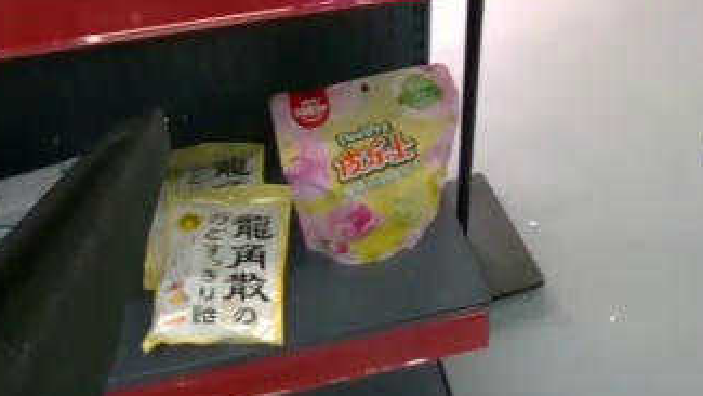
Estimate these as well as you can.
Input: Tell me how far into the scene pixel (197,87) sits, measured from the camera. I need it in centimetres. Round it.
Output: 83 centimetres.
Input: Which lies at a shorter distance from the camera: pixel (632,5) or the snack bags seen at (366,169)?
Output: The snack bags seen at (366,169).
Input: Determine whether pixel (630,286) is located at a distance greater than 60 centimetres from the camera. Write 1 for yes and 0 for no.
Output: 1
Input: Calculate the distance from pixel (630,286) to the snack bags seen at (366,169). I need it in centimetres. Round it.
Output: 89 centimetres.
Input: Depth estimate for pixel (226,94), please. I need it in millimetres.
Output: 839 millimetres.
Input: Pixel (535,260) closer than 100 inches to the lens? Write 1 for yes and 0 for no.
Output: 1
